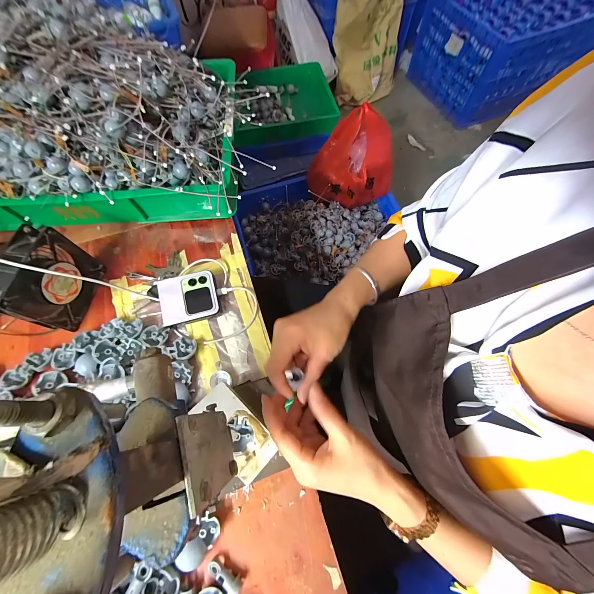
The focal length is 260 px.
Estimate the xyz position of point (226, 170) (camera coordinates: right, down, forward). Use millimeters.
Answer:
(-119, -214, 441)

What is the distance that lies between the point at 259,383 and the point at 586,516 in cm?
30.1

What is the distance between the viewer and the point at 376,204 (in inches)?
42.50

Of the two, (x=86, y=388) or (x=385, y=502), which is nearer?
(x=86, y=388)

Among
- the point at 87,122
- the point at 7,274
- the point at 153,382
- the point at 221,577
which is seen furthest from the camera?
the point at 87,122

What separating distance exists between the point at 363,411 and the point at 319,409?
188 mm

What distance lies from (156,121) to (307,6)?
7.203 feet

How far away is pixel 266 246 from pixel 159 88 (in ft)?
1.90

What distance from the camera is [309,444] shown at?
27.8 cm

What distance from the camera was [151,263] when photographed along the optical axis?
18.70 inches

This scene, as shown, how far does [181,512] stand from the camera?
137 mm

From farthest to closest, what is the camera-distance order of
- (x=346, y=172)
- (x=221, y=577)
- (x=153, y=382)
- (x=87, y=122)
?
(x=346, y=172) → (x=87, y=122) → (x=221, y=577) → (x=153, y=382)

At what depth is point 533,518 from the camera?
0.18 metres

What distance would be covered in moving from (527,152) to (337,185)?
733mm

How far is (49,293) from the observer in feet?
1.24

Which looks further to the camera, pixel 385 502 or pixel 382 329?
pixel 382 329

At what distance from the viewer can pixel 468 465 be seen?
0.679 feet

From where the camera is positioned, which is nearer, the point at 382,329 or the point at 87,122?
the point at 382,329

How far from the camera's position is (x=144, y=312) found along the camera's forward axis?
43.7 cm

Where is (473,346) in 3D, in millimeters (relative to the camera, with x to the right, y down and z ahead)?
(148, 41, 219)

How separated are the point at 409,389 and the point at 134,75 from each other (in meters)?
0.64

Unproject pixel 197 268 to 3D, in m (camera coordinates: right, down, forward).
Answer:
(-0.175, -0.051, 0.461)

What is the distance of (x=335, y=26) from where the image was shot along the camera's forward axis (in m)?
1.79
